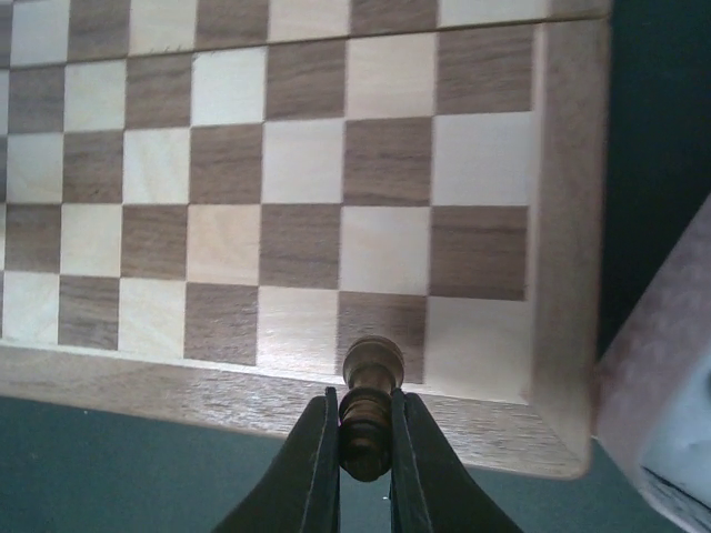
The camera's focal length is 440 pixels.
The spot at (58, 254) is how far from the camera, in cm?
Roughly 18.1 cm.
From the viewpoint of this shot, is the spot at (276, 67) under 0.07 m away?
Nope.
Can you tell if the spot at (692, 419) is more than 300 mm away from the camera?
Nope.
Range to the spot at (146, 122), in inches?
Roughly 6.7 in.
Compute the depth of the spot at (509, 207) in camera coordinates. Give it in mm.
Roughly 137 mm.
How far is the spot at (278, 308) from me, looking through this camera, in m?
Roughly 0.157 m.
